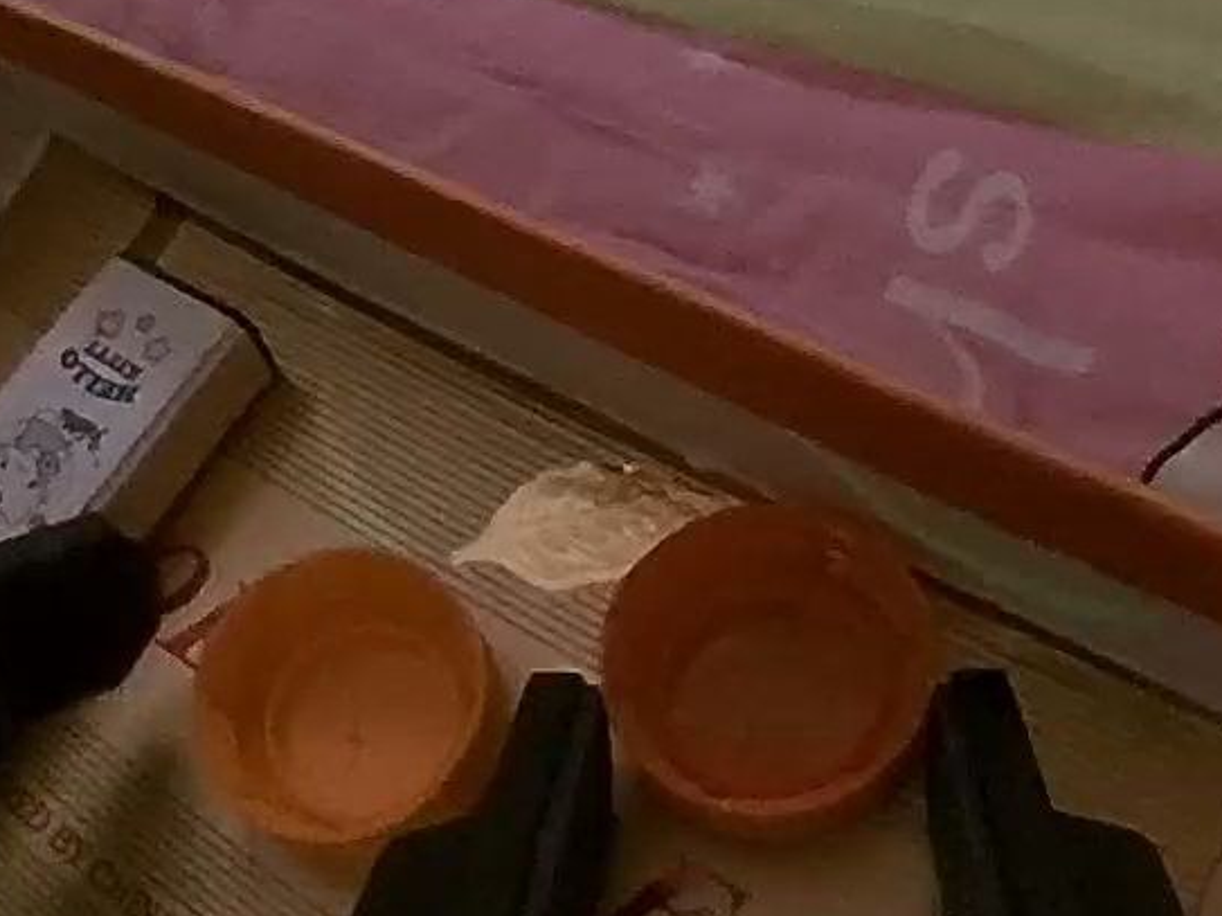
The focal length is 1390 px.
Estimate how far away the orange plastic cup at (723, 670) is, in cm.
12.8
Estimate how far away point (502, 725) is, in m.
0.13
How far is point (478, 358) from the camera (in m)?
0.16
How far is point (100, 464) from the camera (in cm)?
13.9
